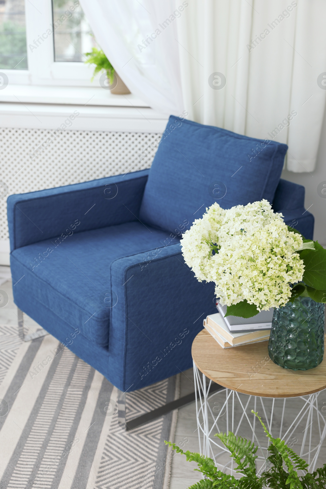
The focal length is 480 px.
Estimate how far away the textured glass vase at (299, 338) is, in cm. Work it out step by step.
Edges: (298, 297), (298, 370)
Real size ≈ 17.9 cm
Size in the image = 370 - 297 = 73 px
Depth = focal length * real size / size in the image = 480 * 17.9 / 73 = 117.7 cm
